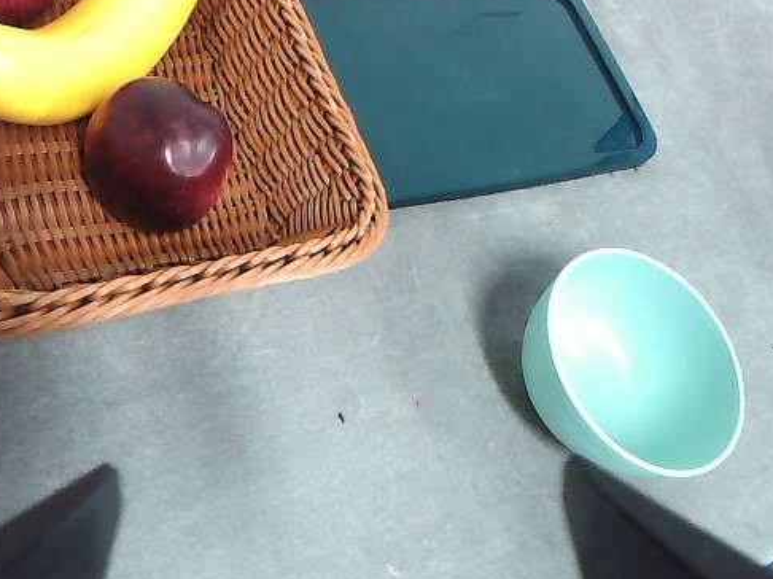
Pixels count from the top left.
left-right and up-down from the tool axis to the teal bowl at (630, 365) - Right: 6.7 in, down: 4.5 in
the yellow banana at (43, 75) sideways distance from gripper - Left: 4.9 in
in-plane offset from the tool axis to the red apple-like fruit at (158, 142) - Left: 3.0 in, up: 1.2 in
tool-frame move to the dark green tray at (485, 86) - Right: 3.6 in, up: 1.6 in, forward: 15.6 in
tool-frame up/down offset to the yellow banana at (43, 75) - Up: 2.2 in
